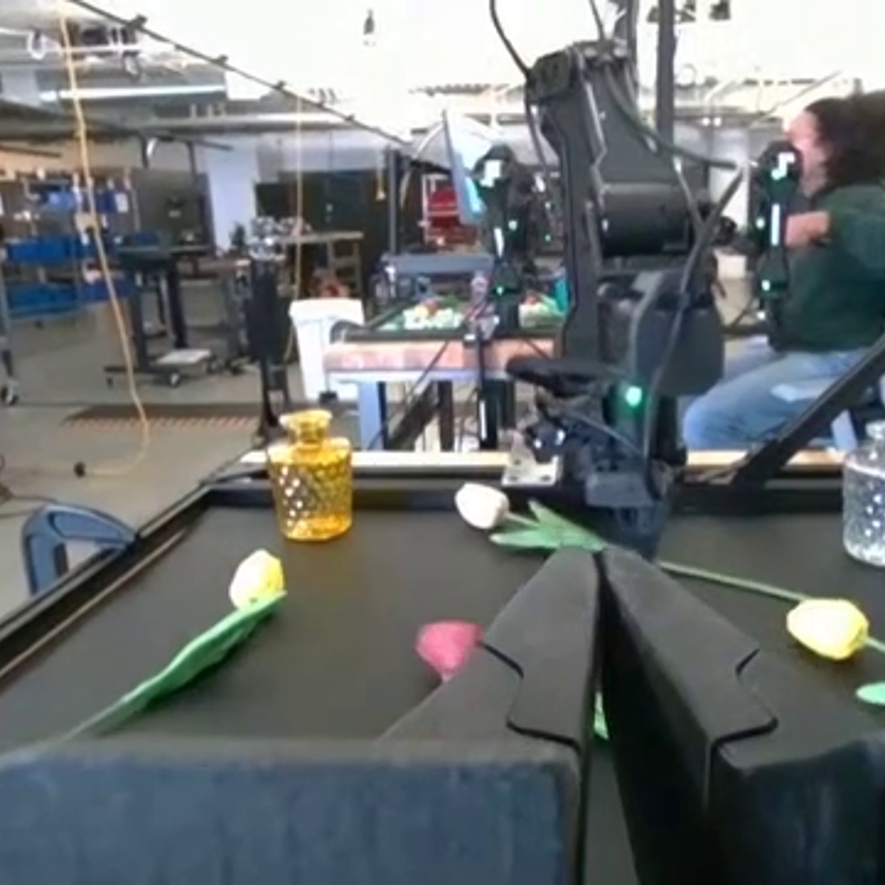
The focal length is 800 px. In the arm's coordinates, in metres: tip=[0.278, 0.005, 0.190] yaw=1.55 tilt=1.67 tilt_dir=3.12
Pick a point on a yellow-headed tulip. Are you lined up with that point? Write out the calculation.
Yellow-headed tulip: pixel (827, 623)
Where the gripper would land if it went straight down: below the picture
Offset right in the picture ≈ 0.162 m
Offset up in the picture ≈ 0.337 m
Picture right, in the arm's axes = (cos(yaw), sin(yaw)) = (cos(1.55), sin(1.55)) = (0.021, 1.000)
Picture up, in the arm's axes = (-sin(yaw), cos(yaw)) = (-1.000, 0.021)
Move = offset right * picture right + offset up * picture up = 0.162 * (0.021, 1.000) + 0.337 * (-1.000, 0.021) = (-0.334, 0.169) m
Goal = tip + move = (0.278, 0.005) + (-0.334, 0.169) = (-0.056, 0.174) m
Length of the move = sqrt((-0.334)^2 + 0.169^2) = 0.374 m
Lined up (within 0.02 m)? 0.374 >= 0.02, so no
